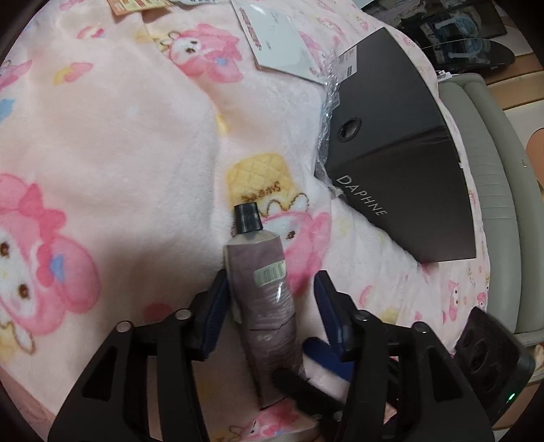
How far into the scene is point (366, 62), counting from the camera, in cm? ~16.7 cm
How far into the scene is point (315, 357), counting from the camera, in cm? ~11.5 cm
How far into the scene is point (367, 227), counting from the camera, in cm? ~19.1 cm
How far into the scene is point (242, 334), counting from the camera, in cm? ~10.3 cm
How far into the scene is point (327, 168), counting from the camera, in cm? ~16.0 cm
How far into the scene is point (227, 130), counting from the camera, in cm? ~11.4 cm
